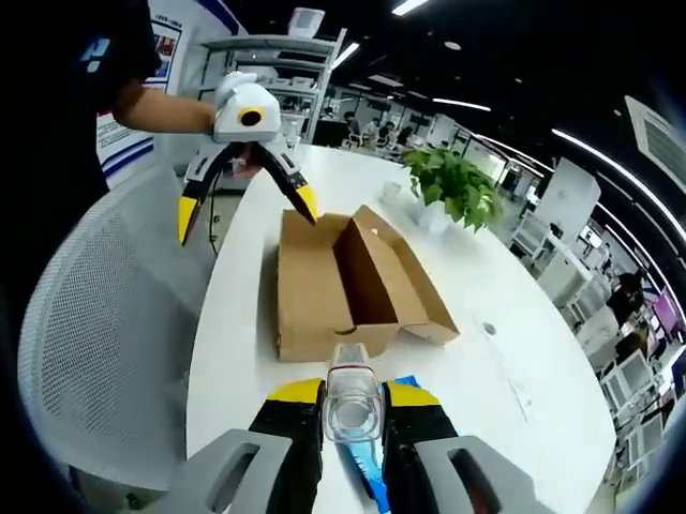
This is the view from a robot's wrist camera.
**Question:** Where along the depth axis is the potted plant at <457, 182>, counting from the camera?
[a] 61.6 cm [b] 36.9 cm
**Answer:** a

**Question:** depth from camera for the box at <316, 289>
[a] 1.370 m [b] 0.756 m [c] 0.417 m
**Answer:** c

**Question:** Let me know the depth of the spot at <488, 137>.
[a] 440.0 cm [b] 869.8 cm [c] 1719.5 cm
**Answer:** a

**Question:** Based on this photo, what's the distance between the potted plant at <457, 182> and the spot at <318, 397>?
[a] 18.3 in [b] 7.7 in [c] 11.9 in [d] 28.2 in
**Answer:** d

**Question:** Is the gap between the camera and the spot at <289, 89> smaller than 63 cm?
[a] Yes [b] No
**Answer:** b

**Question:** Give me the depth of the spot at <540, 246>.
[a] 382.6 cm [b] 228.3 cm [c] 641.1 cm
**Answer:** b

